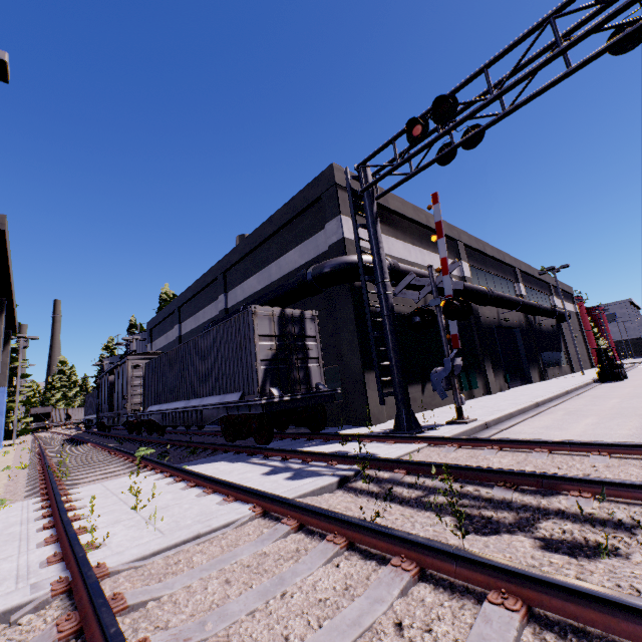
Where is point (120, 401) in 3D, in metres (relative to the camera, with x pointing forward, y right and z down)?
(20.52, -12.79, 5.16)

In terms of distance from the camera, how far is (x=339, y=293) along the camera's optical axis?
1316 cm

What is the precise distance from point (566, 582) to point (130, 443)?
19540 mm

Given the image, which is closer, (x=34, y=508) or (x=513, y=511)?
(x=513, y=511)

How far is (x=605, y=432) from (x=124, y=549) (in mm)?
9712

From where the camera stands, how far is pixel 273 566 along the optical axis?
3.09m

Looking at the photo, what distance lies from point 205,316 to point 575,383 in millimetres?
25051

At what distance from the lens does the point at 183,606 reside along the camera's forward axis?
2609mm

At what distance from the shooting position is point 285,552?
332 cm

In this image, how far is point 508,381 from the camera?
67.2 feet

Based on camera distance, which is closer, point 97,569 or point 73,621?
point 73,621

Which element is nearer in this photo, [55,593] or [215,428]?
[55,593]

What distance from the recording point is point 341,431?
1115cm

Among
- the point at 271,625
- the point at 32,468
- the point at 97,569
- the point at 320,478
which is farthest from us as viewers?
the point at 32,468

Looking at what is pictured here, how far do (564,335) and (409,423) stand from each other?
34379 mm

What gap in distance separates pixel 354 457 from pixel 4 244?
18.9m

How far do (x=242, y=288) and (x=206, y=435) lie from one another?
8.79 m

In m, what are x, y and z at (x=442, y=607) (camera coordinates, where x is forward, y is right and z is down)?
(2.26, 0.86, 2.02)

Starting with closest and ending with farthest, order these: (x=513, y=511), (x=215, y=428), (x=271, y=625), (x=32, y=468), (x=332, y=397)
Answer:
(x=271, y=625), (x=513, y=511), (x=332, y=397), (x=32, y=468), (x=215, y=428)

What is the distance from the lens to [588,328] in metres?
55.3

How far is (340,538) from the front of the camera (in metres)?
3.24

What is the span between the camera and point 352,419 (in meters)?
12.3

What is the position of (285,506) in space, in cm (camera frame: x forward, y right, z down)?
(415, -46, 239)
